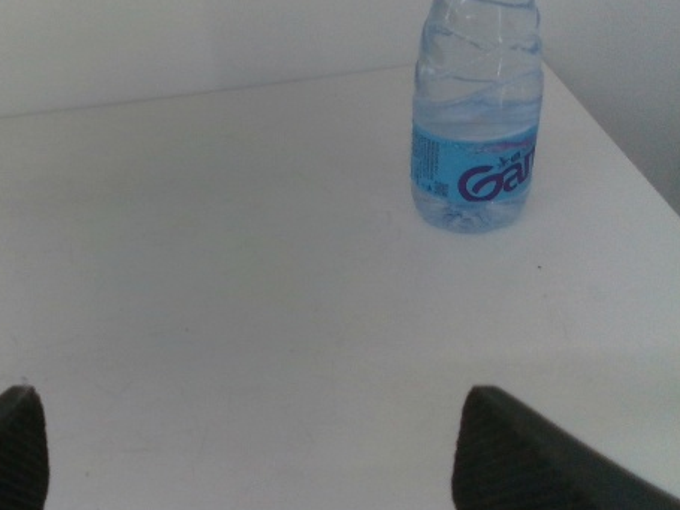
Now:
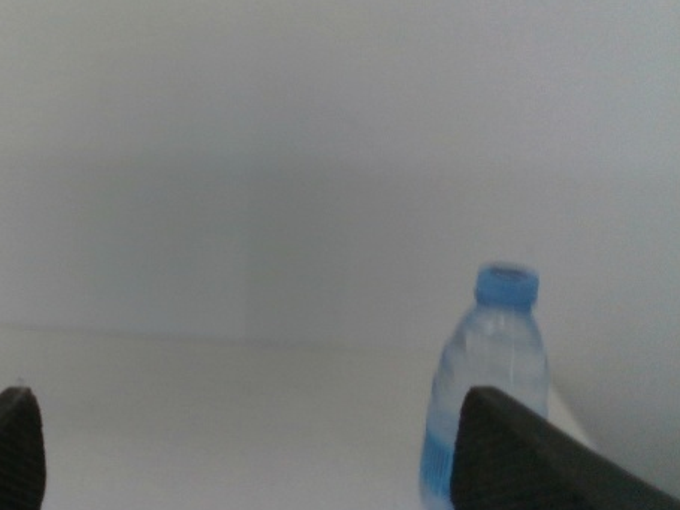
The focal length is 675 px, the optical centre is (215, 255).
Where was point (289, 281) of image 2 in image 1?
[256, 19]
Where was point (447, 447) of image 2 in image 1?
[437, 139]
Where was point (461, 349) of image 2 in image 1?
[442, 23]
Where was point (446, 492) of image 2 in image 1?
[441, 188]
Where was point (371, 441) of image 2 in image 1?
[361, 162]
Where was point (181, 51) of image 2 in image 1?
out of view
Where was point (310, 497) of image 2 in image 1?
[302, 222]
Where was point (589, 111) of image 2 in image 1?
out of view
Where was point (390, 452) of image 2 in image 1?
[382, 167]
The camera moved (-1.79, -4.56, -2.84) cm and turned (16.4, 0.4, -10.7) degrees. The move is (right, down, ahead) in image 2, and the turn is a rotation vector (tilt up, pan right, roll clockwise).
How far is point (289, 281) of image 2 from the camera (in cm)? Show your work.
In image 1: (256, 19)
Lens distortion: small
Corrected for the turn = (256, 19) rotated by (-16.4, -0.4, 10.7) degrees = (273, 231)
Shift in y = 231 - 281 = -50 px
Pixels from centre = 231 - 255 = -24 px
Depth = (focal length * move down - pixels from centre * move ahead) / shift = (675 * (-4.56) - (-24) * (-2.84)) / (-50) = (-3078 - 68.16) / (-50) = -3146.16 / (-50) = 62.9 cm
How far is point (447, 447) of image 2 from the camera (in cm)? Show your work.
In image 1: (437, 139)
Lens distortion: small
Corrected for the turn = (437, 139) rotated by (-16.4, -0.4, 10.7) degrees = (432, 375)
Shift in y = 375 - 447 = -72 px
Pixels from centre = 375 - 255 = 120 px
Depth = (focal length * move down - pixels from centre * move ahead) / shift = (675 * (-4.56) - 120 * (-2.84)) / (-72) = (-3078 - (-340.8)) / (-72) = -2737.2 / (-72) = 38.0 cm
